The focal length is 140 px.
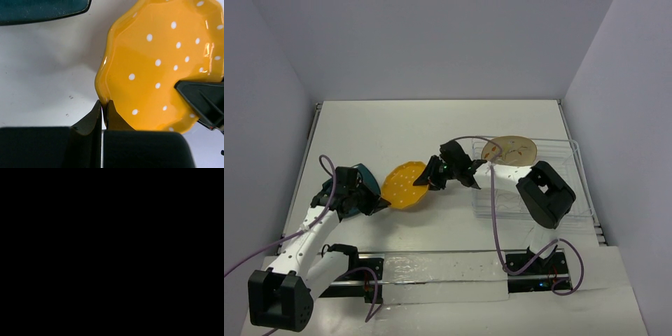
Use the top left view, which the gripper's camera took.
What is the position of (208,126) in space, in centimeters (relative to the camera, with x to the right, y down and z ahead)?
(14.4, 6.2, 20.1)

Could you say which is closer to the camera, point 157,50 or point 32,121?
point 157,50

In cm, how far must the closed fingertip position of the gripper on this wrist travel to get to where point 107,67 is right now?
3.9

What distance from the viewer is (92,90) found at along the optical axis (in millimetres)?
237

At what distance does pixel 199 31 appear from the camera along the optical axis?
0.173m

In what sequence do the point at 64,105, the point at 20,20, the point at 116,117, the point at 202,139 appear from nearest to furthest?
1. the point at 116,117
2. the point at 20,20
3. the point at 64,105
4. the point at 202,139

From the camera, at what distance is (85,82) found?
0.713 ft

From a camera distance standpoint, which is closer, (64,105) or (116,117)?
(116,117)

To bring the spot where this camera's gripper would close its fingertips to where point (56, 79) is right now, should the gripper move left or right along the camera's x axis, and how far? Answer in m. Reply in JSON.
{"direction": "left", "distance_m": 0.068}

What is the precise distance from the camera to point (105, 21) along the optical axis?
17.1cm

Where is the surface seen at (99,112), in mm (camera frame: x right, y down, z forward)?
(-10, 21, 104)

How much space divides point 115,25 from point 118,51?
2.6 cm

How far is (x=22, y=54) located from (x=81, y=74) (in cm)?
8.0

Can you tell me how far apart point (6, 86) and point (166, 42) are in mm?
191

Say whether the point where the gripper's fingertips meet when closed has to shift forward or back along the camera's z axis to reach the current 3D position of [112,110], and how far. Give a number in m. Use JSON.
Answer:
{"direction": "back", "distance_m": 0.040}

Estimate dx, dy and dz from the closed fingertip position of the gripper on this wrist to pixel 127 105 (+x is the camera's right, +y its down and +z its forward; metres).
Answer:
(0.024, 0.007, 0.011)

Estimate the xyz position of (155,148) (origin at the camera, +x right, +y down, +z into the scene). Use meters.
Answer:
(0.010, 0.014, 0.031)

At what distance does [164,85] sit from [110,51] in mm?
93

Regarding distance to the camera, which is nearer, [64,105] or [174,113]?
[174,113]

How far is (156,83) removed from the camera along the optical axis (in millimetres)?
172

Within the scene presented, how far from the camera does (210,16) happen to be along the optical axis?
0.165m

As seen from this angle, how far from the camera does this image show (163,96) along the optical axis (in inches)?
7.16

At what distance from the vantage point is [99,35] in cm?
17.8

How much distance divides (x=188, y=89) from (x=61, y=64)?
0.556 ft

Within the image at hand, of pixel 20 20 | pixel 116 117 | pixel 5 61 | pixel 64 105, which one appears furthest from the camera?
pixel 64 105

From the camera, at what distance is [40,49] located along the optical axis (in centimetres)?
14.9

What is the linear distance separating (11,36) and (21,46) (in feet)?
0.039
